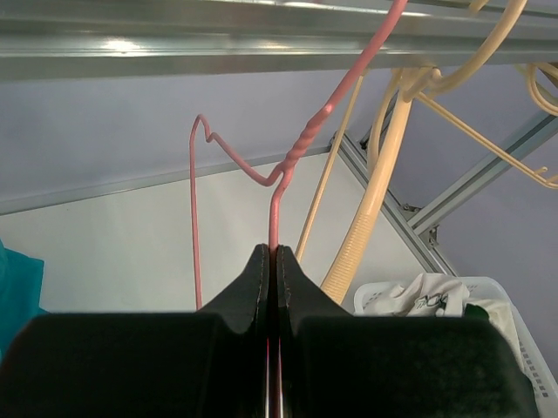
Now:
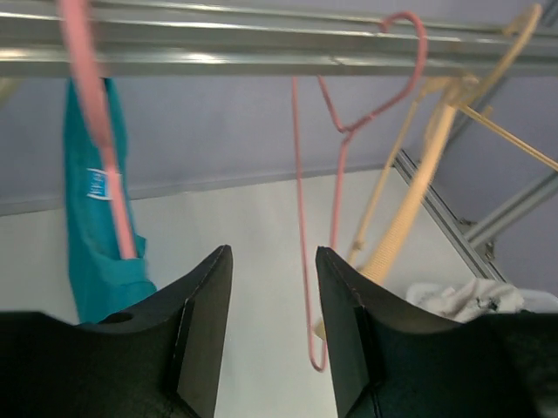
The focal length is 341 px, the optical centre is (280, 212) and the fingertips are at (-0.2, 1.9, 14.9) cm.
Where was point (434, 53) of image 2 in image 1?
[391, 36]
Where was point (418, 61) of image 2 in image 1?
[370, 47]
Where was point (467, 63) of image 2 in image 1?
[428, 48]
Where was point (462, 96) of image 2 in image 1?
[418, 90]
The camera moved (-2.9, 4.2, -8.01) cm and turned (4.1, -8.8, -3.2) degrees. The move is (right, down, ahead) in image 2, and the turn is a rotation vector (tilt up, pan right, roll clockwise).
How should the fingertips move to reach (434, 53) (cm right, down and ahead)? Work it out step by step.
Same point in image 1: (391, 36)
Lens distortion: small, but the parallax is too slight for a reliable depth
Depth by eye: about 23.8 cm
Right of the camera: about 10.9 cm
Down from the camera: about -11.2 cm
From the fingertips = (right, down, depth) - fingertips = (10.9, -11.2, 23.8) - (-0.2, 1.9, 14.9) = (11.1, -13.1, 8.9) cm
Between the fingers? no
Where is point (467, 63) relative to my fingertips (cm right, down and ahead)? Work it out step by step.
Same point in image 1: (428, 48)
Lens distortion: small
Corrected for the turn = (428, 48) rotated by (-4.1, 8.8, 3.2) degrees = (498, 75)
Parallax in x = 498 - 467 = 31 px
Pixels from centre = 498 - 280 = 218 px
Depth = (focal length * move right - pixels from centre * move ahead) / parallax = (341 * (-2.9) - 218 * (-8.01)) / 31 = (-988.9 - (-1746.18)) / 31 = 757.28 / 31 = 24.4 cm
Right of the camera: about 13.6 cm
Down from the camera: about -10.9 cm
From the fingertips = (right, down, depth) - fingertips = (13.6, -10.9, 24.4) - (-0.2, 1.9, 14.9) = (13.8, -12.8, 9.5) cm
Between the fingers? no
